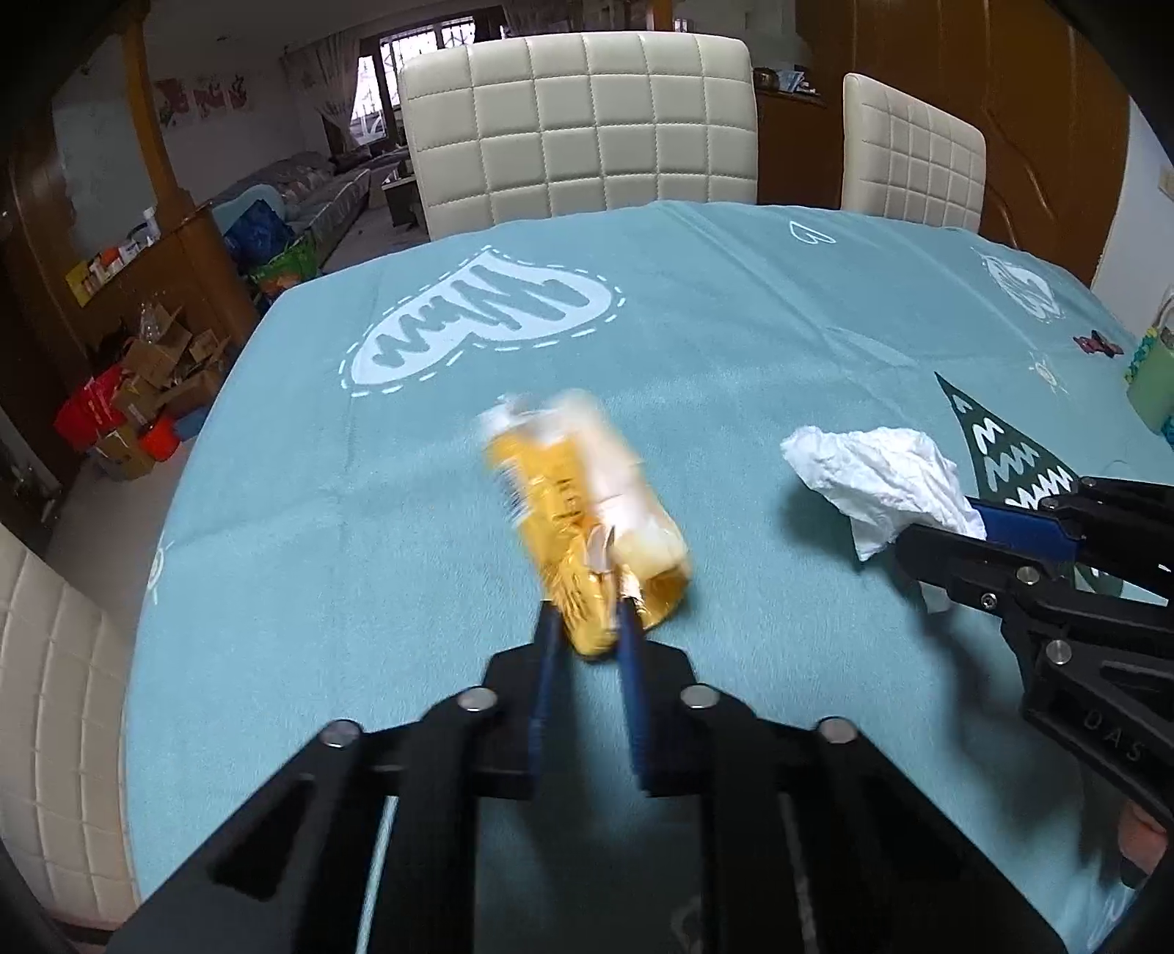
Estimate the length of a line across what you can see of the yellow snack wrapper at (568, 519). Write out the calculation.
Physical size ≈ 4.0 cm
Edges: (524, 542), (644, 481)
Apparent size = √((644 − 524)² + (542 − 481)²) = 135 px
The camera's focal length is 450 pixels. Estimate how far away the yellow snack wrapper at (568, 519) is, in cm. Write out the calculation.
Depth = focal length × physical size / apparent size = 450 × 4.0 / 135 = 13.3 cm
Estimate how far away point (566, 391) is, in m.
0.19
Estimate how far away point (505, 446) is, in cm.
14.6
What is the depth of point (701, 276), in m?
0.25
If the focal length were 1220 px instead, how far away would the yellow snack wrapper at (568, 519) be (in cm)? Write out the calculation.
Depth = focal length × physical size / apparent size = 1220 × 4.0 / 135 = 36.1 cm
